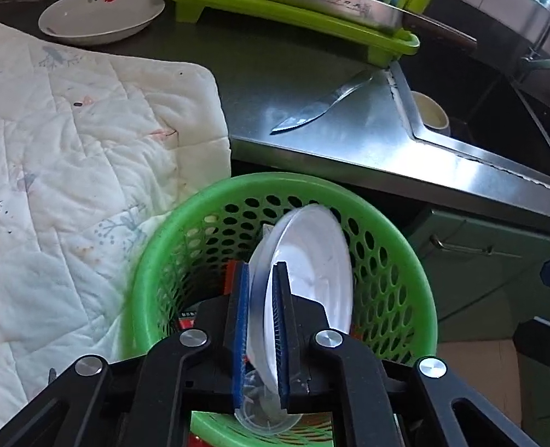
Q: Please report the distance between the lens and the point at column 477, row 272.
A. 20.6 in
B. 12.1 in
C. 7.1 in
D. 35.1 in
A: A
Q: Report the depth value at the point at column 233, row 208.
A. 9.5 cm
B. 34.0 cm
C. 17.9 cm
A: B
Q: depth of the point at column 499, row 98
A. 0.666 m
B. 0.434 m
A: A
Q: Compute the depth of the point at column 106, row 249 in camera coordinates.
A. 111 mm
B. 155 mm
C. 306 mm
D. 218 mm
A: D
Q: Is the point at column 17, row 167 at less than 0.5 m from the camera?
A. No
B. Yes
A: B
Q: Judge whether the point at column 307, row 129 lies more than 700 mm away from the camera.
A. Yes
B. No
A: B
